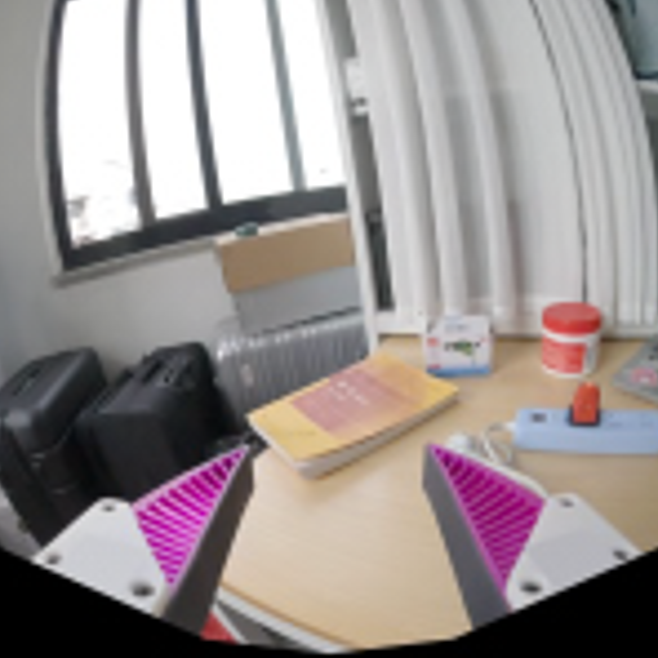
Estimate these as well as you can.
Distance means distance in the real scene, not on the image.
Please estimate how far pixel (322, 37) lies from pixel (571, 28). Answer: 18.6 in
What's the 3D distance pixel (140, 451) to pixel (593, 469)? Answer: 31.4 in
farther from camera: pixel (593, 469) or pixel (571, 28)? Answer: pixel (571, 28)
In the actual world, pixel (224, 522) is how far from pixel (42, 206)? Answer: 50.9 in
Please report the distance between the lens and pixel (42, 206). Answer: 37.0 in
How far is pixel (322, 37) from me, looking through this camera? Answer: 23.6 in
Is pixel (224, 522) further back in the scene than pixel (188, 335)? Yes or no? Answer: no
How far is pixel (140, 451) from me, looking through this camera? Answer: 28.7 in
